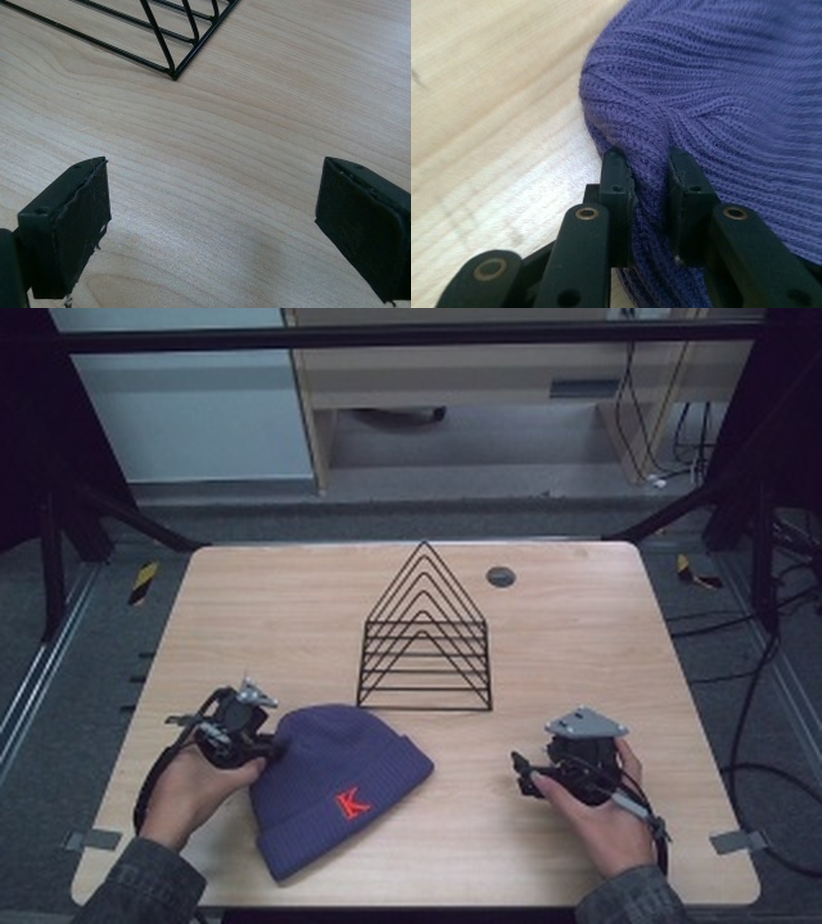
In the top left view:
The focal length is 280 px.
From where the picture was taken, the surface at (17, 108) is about 15 centimetres away.
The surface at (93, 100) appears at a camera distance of 16 centimetres.
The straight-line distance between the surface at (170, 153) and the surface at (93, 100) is 6 centimetres.
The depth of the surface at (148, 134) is 15 centimetres.
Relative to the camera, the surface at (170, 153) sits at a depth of 15 centimetres.
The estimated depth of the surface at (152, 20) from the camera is 17 centimetres.
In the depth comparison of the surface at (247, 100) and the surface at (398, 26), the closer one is the surface at (247, 100).
